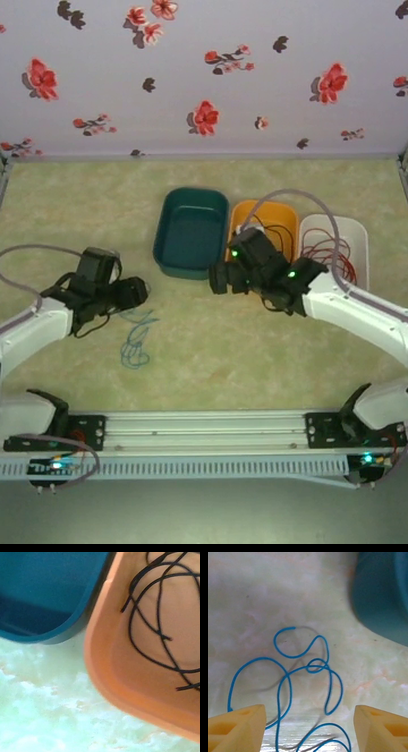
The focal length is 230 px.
The lateral offset of the orange tray at x=124, y=661 from the gripper fingertips is 3.2 cm right.
The orange tray at x=124, y=661 has a depth from the camera of 22.6 cm.
